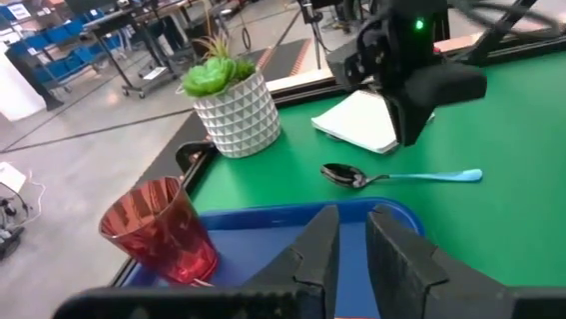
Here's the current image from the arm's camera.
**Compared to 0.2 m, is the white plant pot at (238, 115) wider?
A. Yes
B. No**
B

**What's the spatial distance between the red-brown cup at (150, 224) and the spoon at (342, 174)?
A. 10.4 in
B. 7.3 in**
A

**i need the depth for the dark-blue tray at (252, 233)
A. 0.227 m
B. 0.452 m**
B

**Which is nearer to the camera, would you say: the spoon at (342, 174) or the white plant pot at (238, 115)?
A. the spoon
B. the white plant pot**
A

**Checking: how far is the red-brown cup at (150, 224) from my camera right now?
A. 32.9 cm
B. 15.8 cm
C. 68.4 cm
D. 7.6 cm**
A

